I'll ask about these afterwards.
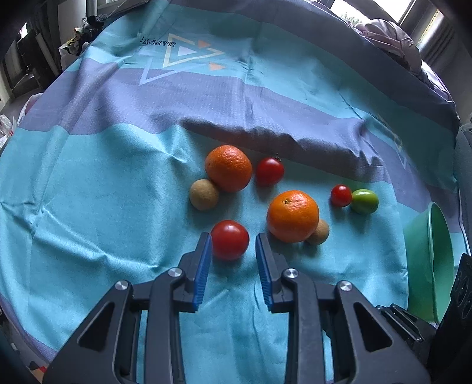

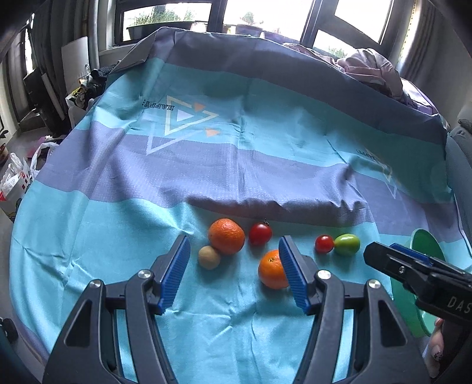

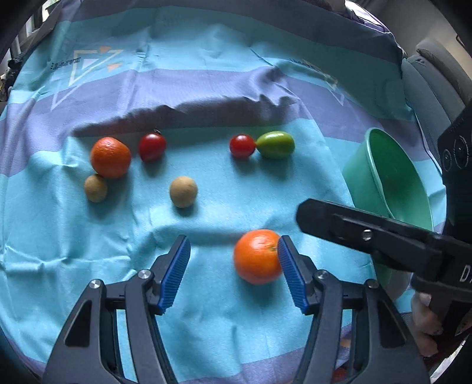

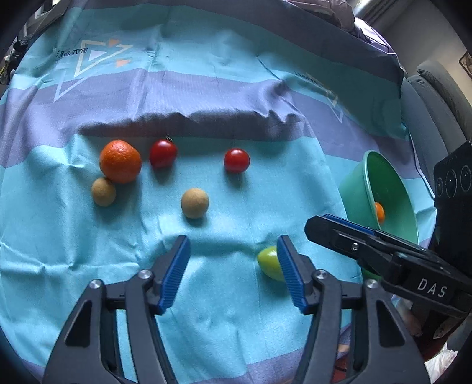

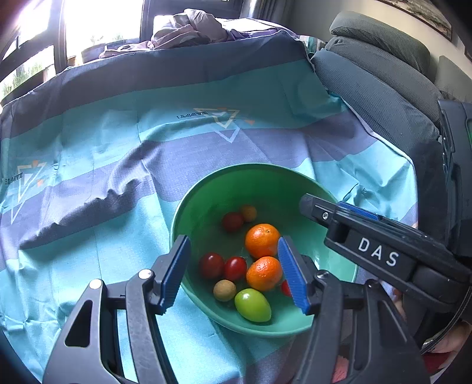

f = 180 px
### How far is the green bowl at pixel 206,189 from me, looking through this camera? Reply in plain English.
21.7 cm.

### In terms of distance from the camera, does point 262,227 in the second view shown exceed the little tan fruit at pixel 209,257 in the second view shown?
Yes.

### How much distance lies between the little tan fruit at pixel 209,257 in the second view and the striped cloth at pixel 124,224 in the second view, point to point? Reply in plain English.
My estimate is 11.8 cm.

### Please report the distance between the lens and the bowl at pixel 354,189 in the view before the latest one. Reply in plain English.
Approximately 19.4 cm.

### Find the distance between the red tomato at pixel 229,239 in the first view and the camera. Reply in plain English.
12.9 cm or so.

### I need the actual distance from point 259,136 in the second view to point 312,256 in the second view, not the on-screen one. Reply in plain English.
About 26.1 cm, straight-line.

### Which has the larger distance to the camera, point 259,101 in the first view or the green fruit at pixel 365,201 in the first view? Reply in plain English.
It would be point 259,101 in the first view.

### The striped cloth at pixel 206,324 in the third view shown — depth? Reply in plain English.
10.9 cm or so.

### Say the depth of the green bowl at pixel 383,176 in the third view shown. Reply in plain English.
Close to 24.7 cm.

